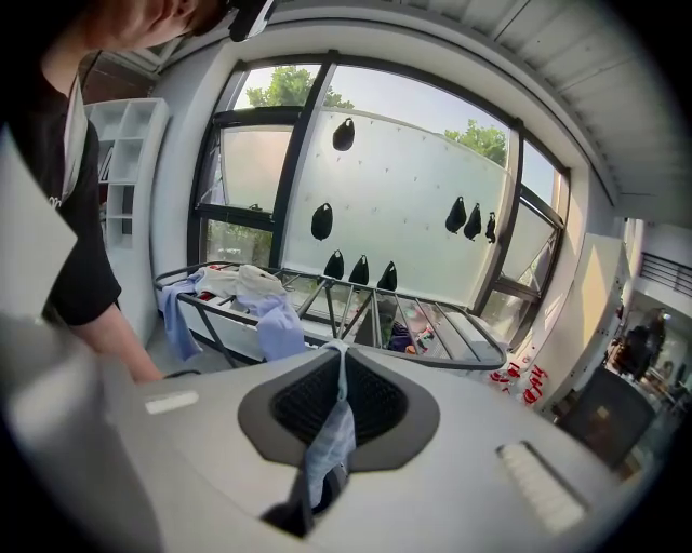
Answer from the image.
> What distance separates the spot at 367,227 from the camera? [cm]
111.7
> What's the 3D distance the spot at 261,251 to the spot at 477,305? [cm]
183.3
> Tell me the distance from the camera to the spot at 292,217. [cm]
112.4
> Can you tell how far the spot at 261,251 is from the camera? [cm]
123.6
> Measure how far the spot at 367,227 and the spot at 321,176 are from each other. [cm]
48.0
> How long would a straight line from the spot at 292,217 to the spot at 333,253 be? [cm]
39.7
